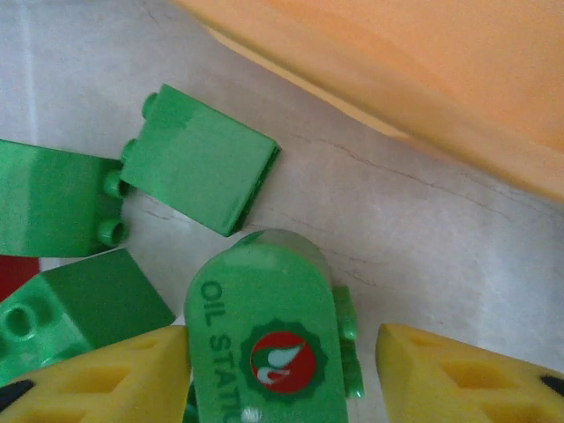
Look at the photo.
- Tell me how the hand must move, in its own frame, to be at the yellow bin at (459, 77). (in meters) Count right and down and forward as positive.
= 0.053, -0.064, 0.042
- Determine the axial distance between the fingertips and the green lego at (195, 159). (in meters)
= 0.029
- Up or down relative to the camera picture to get the arm pointing at the green lego at (195, 159)?
= up
- Does reaching the green lego at (195, 159) mean moving the hand left or right?
= left
